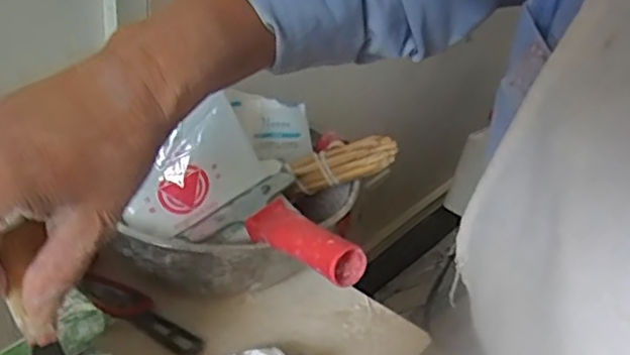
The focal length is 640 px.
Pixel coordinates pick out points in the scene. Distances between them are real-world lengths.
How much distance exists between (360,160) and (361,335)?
0.480 feet

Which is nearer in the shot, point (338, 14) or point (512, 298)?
point (512, 298)

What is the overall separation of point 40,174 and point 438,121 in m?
1.099

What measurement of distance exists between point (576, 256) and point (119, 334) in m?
0.393

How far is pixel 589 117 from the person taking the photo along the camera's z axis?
0.640ft

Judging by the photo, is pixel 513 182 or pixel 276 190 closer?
pixel 513 182

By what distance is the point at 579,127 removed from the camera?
19.8 centimetres

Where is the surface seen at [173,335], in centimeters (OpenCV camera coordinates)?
(-11.1, 12.4, 50.5)

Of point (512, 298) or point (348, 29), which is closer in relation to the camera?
point (512, 298)

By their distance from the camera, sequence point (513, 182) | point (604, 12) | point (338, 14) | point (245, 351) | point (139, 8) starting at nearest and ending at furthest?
point (604, 12)
point (513, 182)
point (338, 14)
point (245, 351)
point (139, 8)

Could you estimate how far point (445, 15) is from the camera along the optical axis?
375mm

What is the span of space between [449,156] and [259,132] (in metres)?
0.898

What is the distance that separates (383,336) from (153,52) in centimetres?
33.9

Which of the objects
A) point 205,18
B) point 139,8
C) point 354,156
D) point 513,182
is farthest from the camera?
point 139,8

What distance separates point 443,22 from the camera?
38.1 cm

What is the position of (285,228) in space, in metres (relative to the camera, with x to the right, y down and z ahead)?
(-0.021, 0.036, 0.450)

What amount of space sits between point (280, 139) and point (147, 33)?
0.999 feet

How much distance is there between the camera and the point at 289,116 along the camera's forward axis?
588 mm

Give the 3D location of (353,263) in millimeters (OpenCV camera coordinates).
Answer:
(25, 56, 421)

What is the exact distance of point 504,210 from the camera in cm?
22.4

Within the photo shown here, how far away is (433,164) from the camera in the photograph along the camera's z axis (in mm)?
1375

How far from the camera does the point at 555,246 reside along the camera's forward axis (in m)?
0.193

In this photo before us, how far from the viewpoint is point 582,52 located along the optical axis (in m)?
0.203
